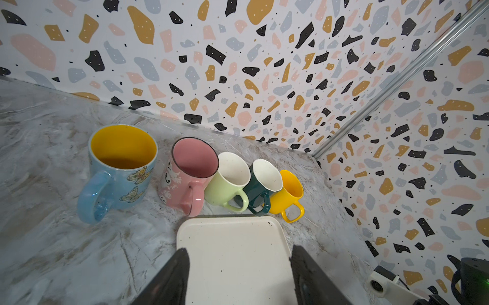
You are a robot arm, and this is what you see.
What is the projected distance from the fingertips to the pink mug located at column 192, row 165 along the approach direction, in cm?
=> Approx. 25.7 centimeters.
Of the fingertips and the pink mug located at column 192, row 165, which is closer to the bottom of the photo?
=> The fingertips.
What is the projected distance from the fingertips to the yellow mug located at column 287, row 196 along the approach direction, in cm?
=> Approx. 27.5 centimeters.
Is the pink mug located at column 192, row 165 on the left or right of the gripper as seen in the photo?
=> Left.
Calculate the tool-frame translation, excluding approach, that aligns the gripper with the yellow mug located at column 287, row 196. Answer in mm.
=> 118 millimeters to the right; 174 millimeters down.
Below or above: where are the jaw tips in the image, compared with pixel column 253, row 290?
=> Above.
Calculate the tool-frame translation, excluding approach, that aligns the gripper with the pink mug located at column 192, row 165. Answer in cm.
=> 9.9 centimeters to the left; 8.4 centimeters down.
